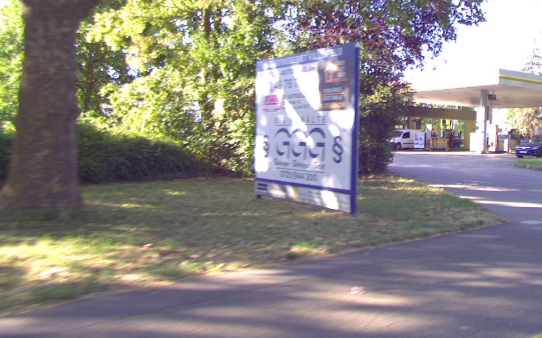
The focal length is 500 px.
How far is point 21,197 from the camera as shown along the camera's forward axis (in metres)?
7.82

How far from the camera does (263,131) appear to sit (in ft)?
35.0

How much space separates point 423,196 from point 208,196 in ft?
15.9

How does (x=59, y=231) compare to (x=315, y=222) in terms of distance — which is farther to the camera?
(x=315, y=222)

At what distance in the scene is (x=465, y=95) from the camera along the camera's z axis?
4411 centimetres

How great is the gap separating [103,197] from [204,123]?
6.65 meters

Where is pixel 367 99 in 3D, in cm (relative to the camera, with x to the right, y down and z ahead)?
(297, -206, 1512)

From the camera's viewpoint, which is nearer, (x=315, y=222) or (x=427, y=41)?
(x=315, y=222)

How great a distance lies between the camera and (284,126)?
10050 millimetres

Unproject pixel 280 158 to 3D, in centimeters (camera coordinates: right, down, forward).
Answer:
(21, -21, 1014)

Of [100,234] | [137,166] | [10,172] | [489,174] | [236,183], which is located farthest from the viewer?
[489,174]

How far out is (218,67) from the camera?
17.0m

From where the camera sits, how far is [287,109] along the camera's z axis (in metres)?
9.94

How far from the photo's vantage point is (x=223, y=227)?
7781 millimetres

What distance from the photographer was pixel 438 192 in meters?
11.5

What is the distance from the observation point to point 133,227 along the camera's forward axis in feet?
25.2

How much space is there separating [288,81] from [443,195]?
437 centimetres

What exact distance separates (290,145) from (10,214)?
15.8ft

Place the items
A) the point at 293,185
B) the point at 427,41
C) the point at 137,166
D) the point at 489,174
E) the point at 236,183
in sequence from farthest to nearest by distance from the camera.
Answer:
the point at 489,174
the point at 427,41
the point at 137,166
the point at 236,183
the point at 293,185

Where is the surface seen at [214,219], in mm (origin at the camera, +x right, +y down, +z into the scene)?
(-901, 792, 8342)

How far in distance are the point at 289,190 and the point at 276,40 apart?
26.5 feet

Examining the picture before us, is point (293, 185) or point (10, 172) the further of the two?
point (293, 185)

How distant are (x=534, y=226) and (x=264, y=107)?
5.67 metres
